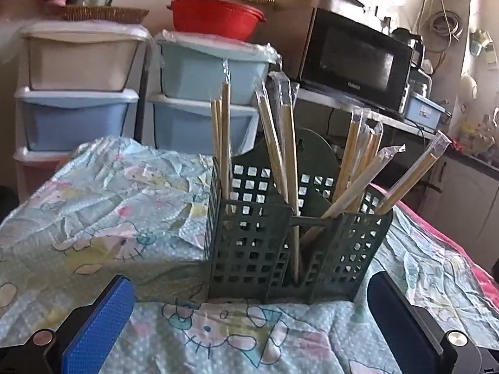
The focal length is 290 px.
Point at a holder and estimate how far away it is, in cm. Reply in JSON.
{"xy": [248, 227], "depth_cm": 24.2}
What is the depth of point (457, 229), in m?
1.33
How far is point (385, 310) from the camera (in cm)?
9.0
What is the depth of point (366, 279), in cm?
33.6
